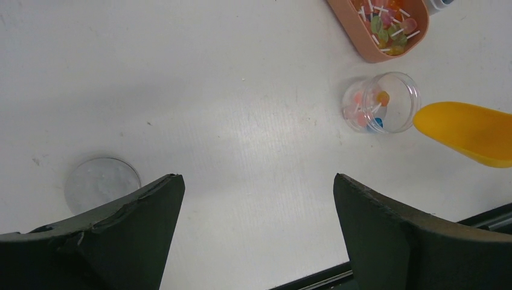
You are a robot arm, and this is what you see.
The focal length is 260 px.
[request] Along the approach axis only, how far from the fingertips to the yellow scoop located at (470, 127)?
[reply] 12.7cm
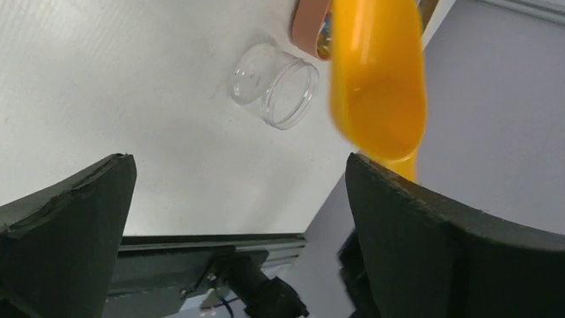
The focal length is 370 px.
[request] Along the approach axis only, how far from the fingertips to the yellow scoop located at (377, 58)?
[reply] 8.7cm
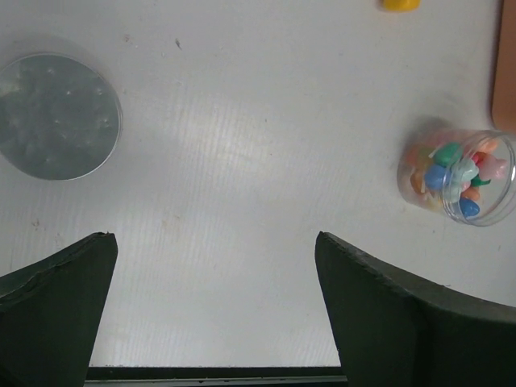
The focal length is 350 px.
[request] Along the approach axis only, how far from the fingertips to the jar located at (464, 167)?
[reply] 12.6cm
